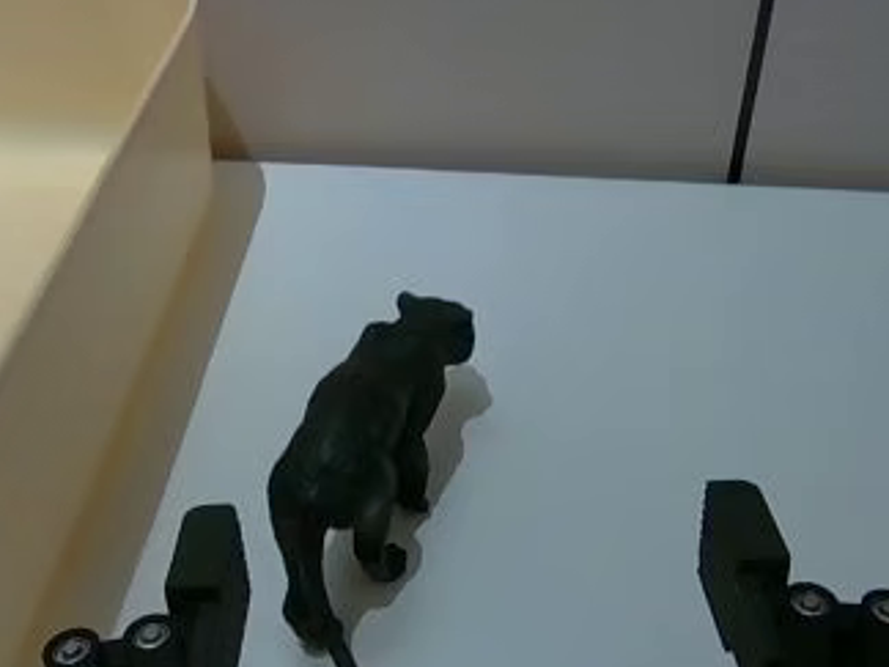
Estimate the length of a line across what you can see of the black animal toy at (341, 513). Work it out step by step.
True span ≈ 9.4 cm
Endpoints: (299, 641), (414, 294)
Apparent span = sqrt((414 - 299)^2 + (641 - 294)^2) = 366 px
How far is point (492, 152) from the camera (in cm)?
40.5
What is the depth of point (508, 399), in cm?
32.0
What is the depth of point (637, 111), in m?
0.390
